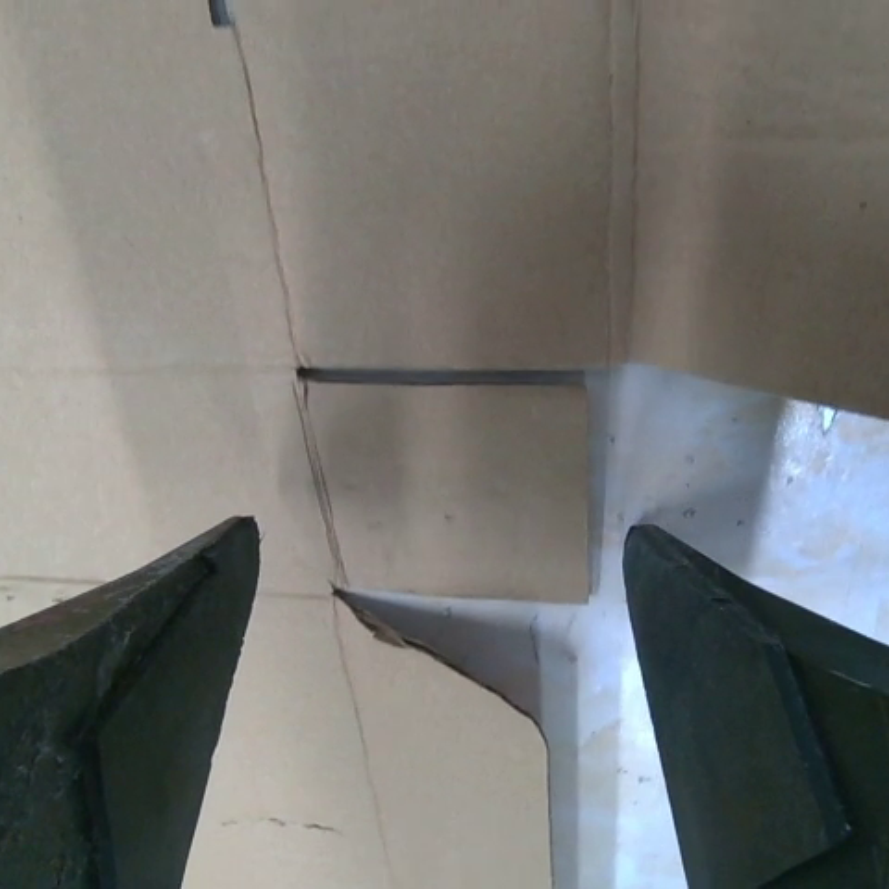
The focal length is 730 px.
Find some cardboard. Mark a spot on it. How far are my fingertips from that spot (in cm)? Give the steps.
Where the fingertips would meet: at (433, 549), depth ≈ 14.9 cm
Cardboard: at (454, 482), depth ≈ 15.5 cm
Forward = object depth − fingertip depth = 15.5 − 14.9 = 0.6 cm
Right of the fingertips ≈ 0.4 cm
Down from the fingertips ≈ -1.3 cm
Total distance = √(forward² + right² + down²) = √(0.6² + 0.4² + (-1.3)²) = 1.5 cm
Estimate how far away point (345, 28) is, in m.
0.118
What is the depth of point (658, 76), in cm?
11.0
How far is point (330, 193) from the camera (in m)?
0.131
